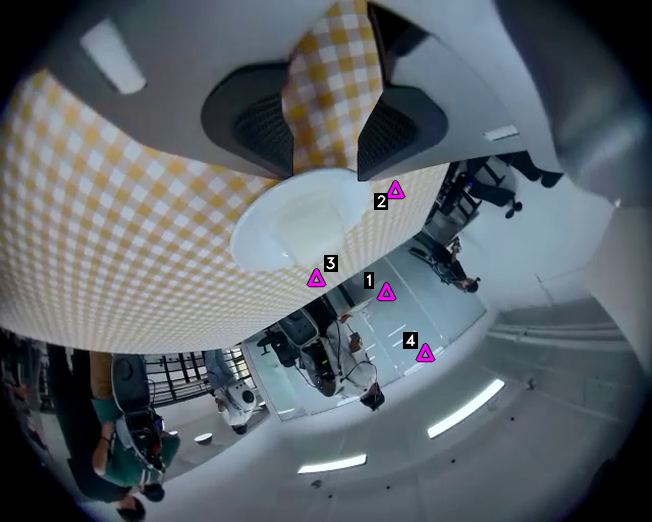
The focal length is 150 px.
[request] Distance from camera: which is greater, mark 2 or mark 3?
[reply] mark 3
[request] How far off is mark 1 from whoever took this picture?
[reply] 9.7 feet
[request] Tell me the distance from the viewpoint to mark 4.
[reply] 7.9 feet
